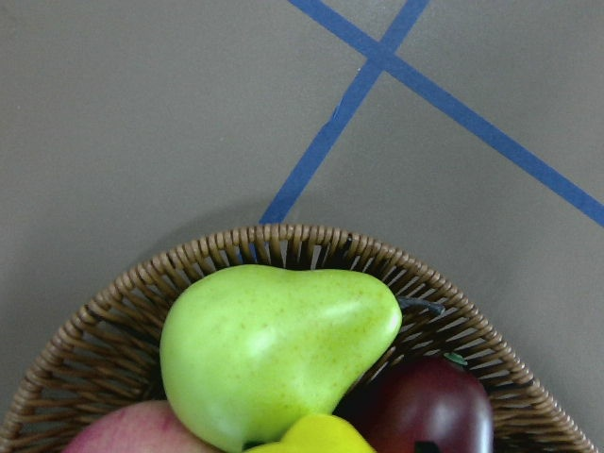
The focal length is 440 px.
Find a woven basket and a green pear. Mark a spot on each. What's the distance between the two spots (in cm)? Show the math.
Woven basket: at (97, 367), depth ≈ 18.8 cm
Green pear: at (265, 346), depth ≈ 14.5 cm
Difference across the image ≈ 7.9 cm
Depth difference = 18.8 - 14.5 = 4.3 cm
Total distance = √(difference across the image² + depth difference²) = √(7.9² + 4.3²) = 9.0 cm
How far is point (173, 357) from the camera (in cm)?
14.8
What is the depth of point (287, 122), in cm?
22.4
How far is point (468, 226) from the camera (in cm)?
23.5
